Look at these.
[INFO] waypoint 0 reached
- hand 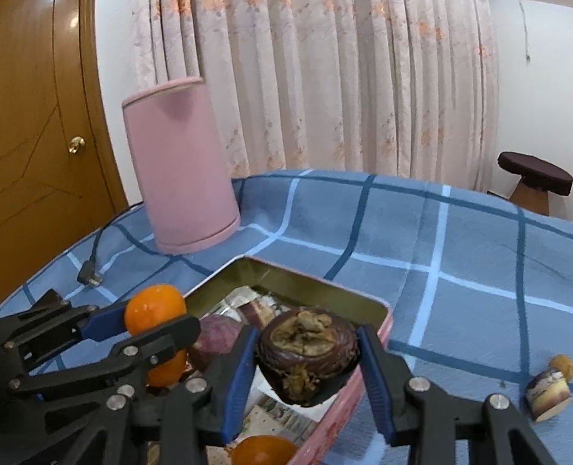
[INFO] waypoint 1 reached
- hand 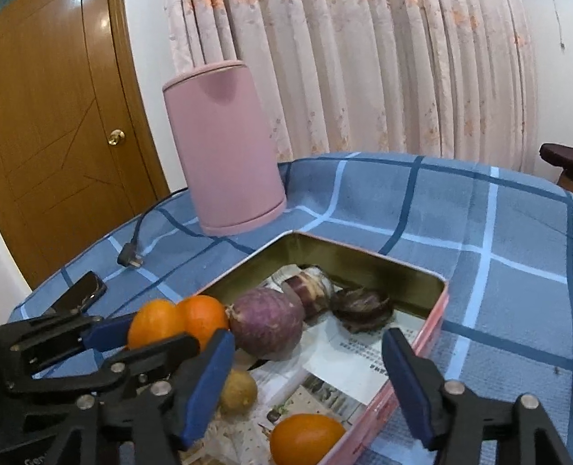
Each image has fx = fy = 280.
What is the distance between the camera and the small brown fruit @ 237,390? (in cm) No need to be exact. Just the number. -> 14
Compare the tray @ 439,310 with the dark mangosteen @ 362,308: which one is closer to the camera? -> tray
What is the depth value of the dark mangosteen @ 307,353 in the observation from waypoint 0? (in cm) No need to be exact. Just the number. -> 10
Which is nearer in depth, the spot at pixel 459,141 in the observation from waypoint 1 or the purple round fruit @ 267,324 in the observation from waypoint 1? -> purple round fruit @ 267,324 in the observation from waypoint 1
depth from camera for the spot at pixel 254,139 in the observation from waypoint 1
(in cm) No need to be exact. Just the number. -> 35
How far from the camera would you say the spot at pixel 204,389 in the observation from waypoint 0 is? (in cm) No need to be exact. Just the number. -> 7
